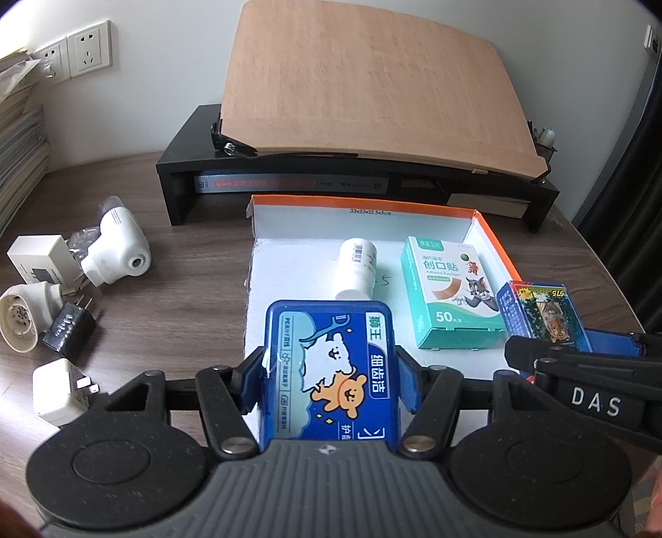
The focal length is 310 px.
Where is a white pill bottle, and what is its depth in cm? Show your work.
Location: (358, 269)
Endpoints: (336, 268), (376, 271)
Apparent span = √((376 − 336)² + (271 − 268)²) = 40 px
Physical span ≈ 3.1 cm
Depth = focal length × physical span / apparent span = 310 × 3.1 / 40 = 24.0 cm
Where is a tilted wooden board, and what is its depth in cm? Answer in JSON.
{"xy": [364, 83], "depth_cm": 27.9}
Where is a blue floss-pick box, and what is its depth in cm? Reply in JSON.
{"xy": [331, 368], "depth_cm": 12.1}
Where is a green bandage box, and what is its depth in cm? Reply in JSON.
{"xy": [449, 298], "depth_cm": 22.4}
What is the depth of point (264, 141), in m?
0.239
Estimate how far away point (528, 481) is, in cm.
4.1
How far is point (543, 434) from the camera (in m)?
0.054
